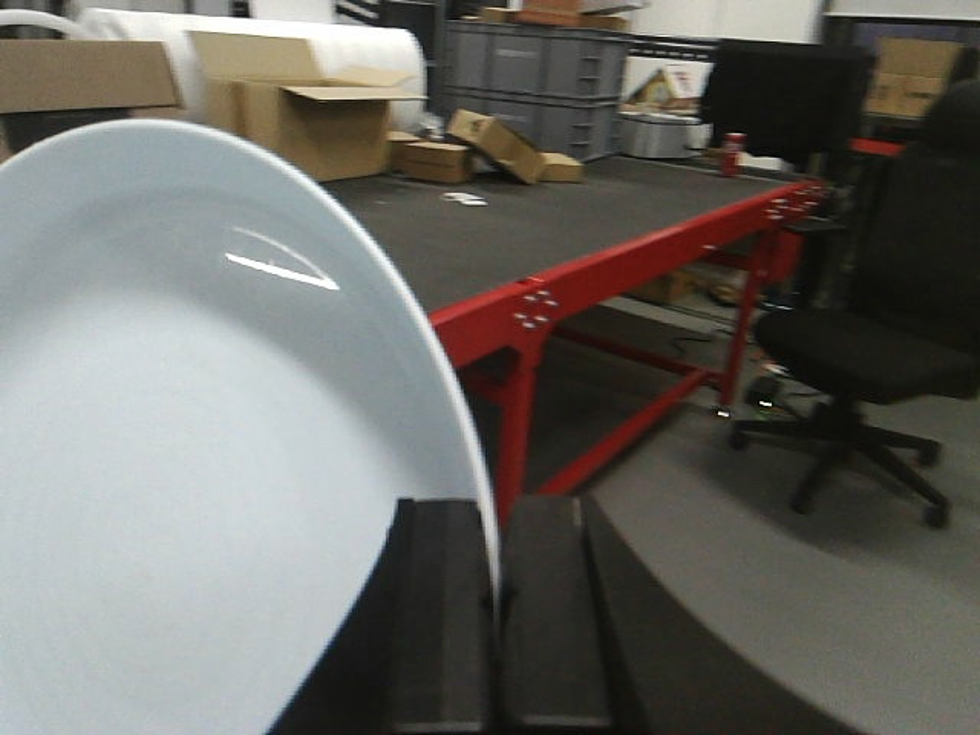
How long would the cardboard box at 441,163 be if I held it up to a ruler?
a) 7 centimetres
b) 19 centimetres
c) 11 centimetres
b

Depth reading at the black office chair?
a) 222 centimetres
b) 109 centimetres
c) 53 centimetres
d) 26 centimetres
a

